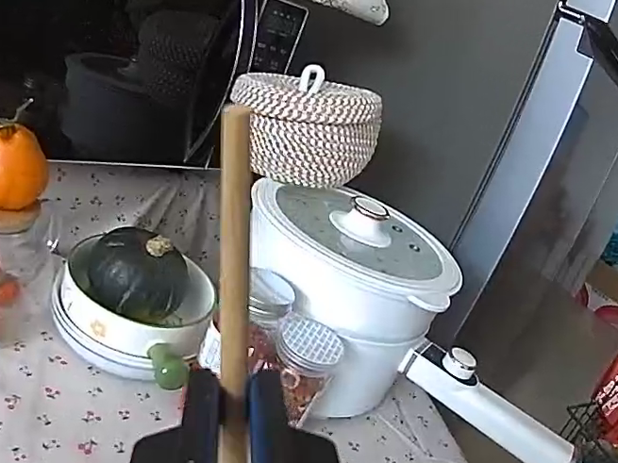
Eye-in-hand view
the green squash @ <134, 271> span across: 9.9 centimetres
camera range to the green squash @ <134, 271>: 52.5 centimetres
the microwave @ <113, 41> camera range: 58.3 centimetres
